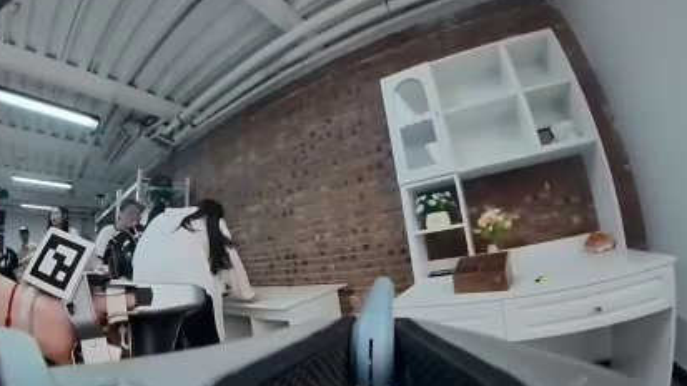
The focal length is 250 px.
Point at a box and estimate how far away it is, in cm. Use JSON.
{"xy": [479, 272], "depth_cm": 82.1}
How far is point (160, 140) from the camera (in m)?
2.576
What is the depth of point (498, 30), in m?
1.485
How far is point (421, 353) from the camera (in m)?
0.081
